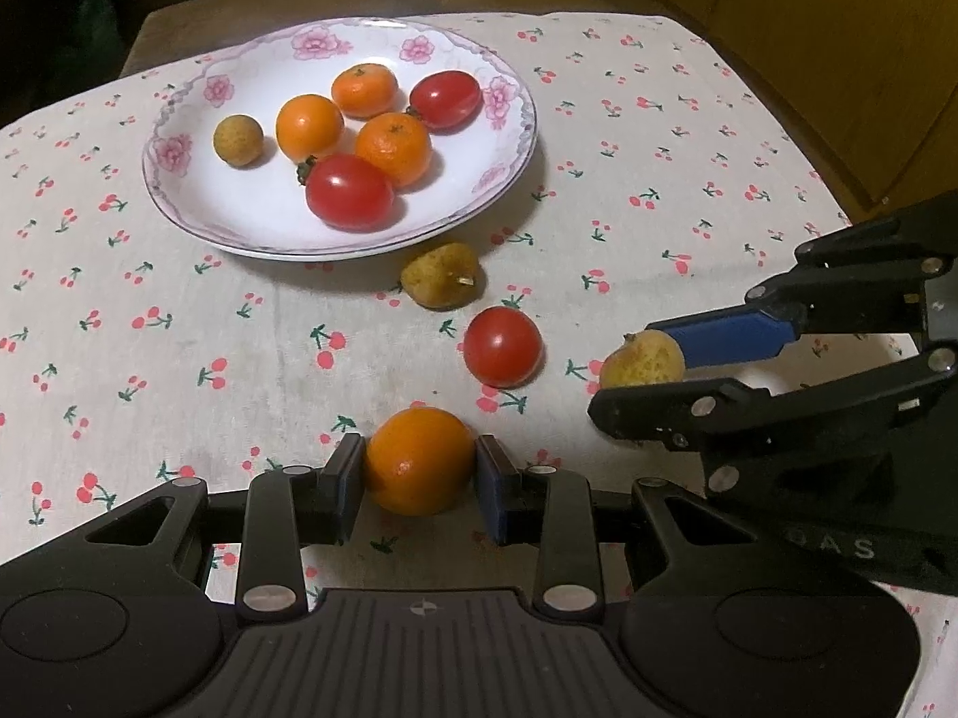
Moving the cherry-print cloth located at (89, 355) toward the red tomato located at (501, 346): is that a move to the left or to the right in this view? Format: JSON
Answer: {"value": "right"}
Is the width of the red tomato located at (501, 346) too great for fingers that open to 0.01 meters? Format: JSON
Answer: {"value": true}
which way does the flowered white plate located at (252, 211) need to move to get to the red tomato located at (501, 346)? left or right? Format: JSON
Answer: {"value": "right"}
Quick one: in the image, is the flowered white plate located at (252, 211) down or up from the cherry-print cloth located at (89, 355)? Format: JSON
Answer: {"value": "up"}
